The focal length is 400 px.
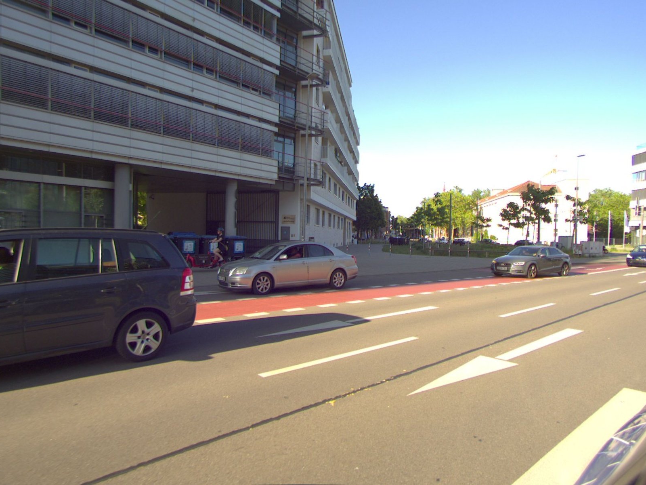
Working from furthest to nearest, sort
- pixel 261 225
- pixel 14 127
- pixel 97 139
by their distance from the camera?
pixel 261 225 > pixel 97 139 > pixel 14 127

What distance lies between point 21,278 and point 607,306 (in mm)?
11451

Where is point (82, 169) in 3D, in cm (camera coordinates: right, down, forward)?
(-1020, -296, 1650)

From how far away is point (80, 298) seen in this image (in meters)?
4.39

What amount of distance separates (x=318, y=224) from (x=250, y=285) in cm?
2302

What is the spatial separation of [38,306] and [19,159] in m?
14.2

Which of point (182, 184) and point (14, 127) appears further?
point (182, 184)

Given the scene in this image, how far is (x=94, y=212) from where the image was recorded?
16.9 meters

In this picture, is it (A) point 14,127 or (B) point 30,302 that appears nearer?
(B) point 30,302

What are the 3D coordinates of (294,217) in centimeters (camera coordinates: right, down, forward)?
(-200, -167, 2736)

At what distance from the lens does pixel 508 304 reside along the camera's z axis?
32.1 ft

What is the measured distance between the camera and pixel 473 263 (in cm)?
2519

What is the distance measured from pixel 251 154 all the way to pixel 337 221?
25.2 meters

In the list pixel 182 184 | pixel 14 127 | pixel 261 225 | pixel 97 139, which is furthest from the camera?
pixel 261 225

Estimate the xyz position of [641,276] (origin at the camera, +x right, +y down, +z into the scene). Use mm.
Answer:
(14240, 1445, 18749)

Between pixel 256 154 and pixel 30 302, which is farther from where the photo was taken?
pixel 256 154

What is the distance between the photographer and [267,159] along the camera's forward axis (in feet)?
75.1

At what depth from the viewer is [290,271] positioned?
455 inches

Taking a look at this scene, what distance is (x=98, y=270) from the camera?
16.4 ft

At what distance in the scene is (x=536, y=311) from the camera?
8.90 metres

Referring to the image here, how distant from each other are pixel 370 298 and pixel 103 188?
13453mm

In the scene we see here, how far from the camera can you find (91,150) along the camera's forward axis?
15630 millimetres

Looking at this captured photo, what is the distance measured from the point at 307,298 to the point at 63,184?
12.3m
